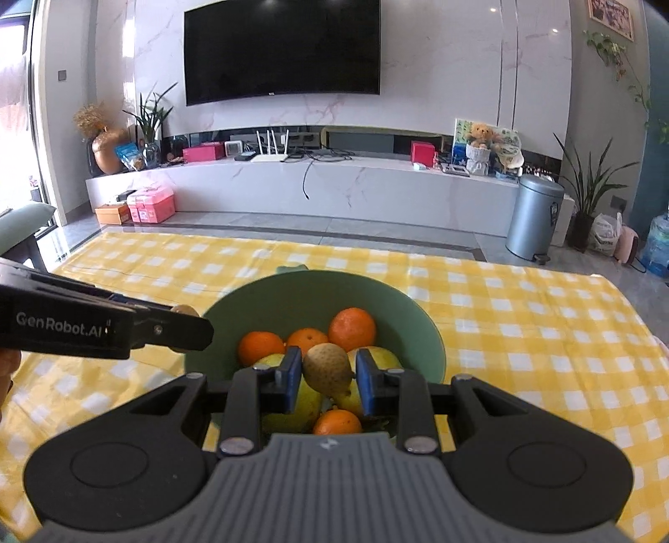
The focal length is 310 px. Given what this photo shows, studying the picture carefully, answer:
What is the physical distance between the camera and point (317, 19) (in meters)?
1.251

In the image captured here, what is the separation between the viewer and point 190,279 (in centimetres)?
44.4

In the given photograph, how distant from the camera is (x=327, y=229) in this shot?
158.9 cm

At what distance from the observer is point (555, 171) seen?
149.3 cm

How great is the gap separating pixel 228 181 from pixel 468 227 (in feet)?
4.531

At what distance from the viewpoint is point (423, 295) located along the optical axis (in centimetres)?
41.4

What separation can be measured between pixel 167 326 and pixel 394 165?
5.405 ft

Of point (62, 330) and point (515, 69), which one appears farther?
point (515, 69)

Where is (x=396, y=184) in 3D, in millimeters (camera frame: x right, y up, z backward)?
(347, 502, -1550)

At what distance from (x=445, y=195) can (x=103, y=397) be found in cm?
163.2

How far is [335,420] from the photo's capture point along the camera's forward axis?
0.210 meters

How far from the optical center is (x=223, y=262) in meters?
0.485

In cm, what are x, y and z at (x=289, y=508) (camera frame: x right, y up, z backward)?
(-0.6, -3.5, -3.9)

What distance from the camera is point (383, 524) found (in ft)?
0.116

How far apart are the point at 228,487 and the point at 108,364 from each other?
13.80 inches

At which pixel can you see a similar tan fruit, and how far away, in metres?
(327, 369), 0.133 metres

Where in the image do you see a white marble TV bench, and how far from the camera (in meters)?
[335,188], 1.622 meters

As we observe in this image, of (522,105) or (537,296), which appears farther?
(522,105)

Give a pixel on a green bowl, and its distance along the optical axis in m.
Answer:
[268, 305], 0.299 m

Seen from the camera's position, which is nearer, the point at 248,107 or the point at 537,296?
the point at 537,296
